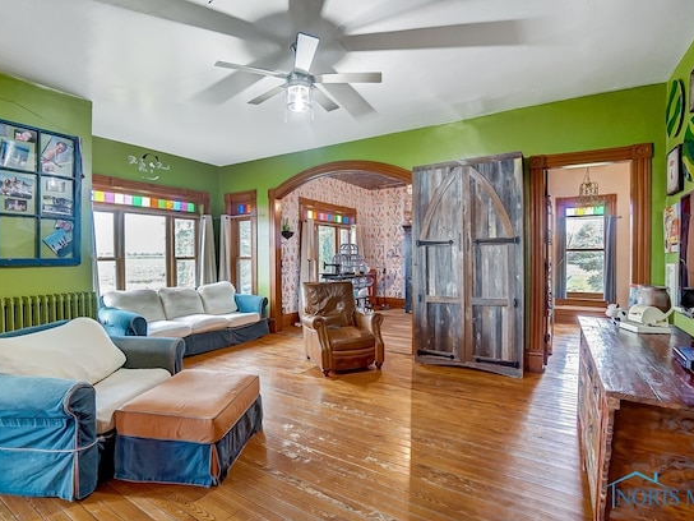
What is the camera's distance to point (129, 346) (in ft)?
9.31

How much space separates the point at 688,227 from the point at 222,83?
3746mm

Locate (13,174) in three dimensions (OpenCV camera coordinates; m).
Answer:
(-2.83, -0.73, 3.07)

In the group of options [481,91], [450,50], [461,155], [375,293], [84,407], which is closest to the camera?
[84,407]

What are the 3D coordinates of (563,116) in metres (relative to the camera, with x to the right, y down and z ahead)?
(2.25, -1.50, 3.92)

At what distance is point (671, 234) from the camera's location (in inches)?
122

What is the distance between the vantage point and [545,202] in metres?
4.10

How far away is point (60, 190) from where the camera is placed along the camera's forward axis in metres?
3.37

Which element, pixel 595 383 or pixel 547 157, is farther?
pixel 547 157

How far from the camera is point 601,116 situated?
12.3 feet

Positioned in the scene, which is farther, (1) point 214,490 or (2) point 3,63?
(2) point 3,63

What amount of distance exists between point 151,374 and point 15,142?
2.35m

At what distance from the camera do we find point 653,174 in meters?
3.54

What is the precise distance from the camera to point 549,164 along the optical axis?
13.2ft

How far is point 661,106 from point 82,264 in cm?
568

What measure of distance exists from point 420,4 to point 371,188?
6.85 metres

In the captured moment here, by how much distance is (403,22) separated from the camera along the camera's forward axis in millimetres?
2473

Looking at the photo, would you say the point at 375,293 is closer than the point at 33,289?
No

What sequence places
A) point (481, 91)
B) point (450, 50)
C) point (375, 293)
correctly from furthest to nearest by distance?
1. point (375, 293)
2. point (481, 91)
3. point (450, 50)

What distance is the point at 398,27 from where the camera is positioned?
8.31 feet

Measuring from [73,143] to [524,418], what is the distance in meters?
4.70

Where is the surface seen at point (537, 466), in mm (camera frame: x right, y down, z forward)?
(1160, 1257, 2282)

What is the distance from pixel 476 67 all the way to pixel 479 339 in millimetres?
2673
